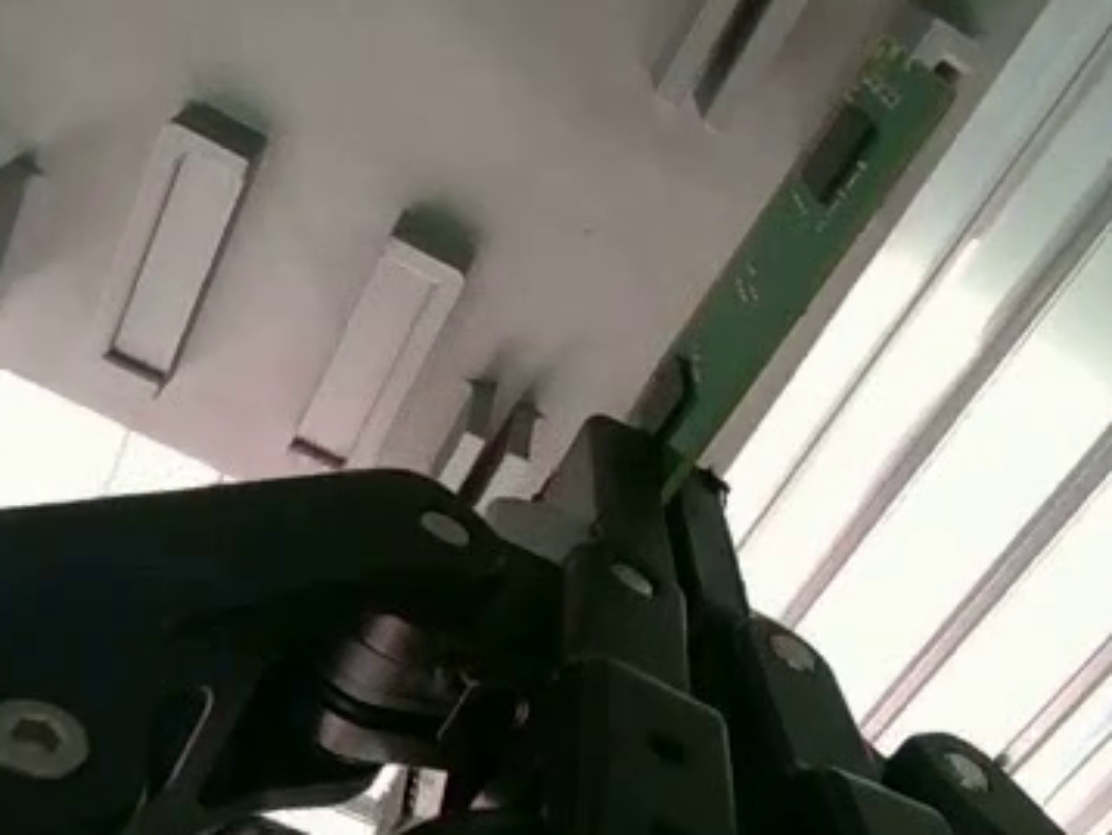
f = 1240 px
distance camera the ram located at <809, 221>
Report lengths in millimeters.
156 mm
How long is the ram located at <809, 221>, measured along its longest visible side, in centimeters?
4.6 cm
